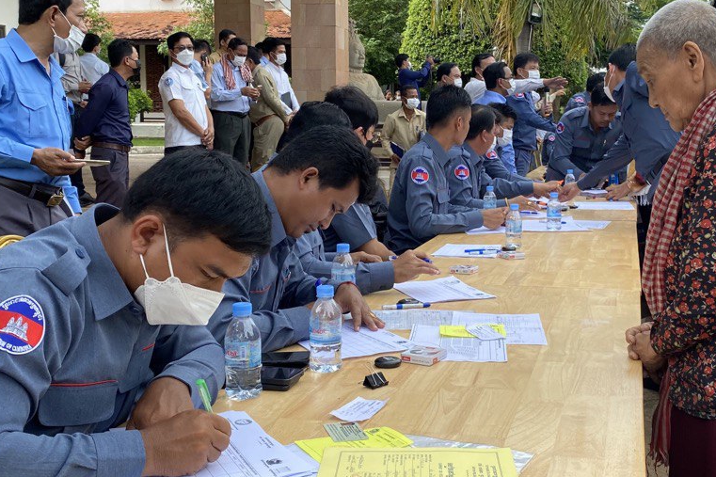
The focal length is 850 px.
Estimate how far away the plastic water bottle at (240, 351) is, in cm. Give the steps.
Endpoints: (240, 301), (244, 400)
True span ≈ 23.4 cm
Span in pixels = √((244 − 240)² + (400 − 301)²) = 99 px
Distance = focal length × true span / span in pixels = 850 × 23.4 / 99 = 200.9 cm
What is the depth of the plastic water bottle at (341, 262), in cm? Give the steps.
Endpoints: (338, 243), (339, 286)
True span ≈ 14.1 cm
Span in pixels = √((339 − 338)² + (286 − 243)²) = 43 px
Distance = focal length × true span / span in pixels = 850 × 14.1 / 43 = 278.7 cm
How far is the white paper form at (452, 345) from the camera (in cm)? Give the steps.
Endpoints: (409, 337), (507, 356)
True span ≈ 27.0 cm
Span in pixels = √((507 − 409)² + (356 − 337)²) = 100 px
Distance = focal length × true span / span in pixels = 850 × 27.0 / 100 = 229.5 cm
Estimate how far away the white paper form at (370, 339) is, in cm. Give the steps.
Endpoints: (341, 340), (408, 340)
True span ≈ 18.4 cm
Span in pixels = 408 − 341 = 67 px
Distance = focal length × true span / span in pixels = 850 × 18.4 / 67 = 233.4 cm
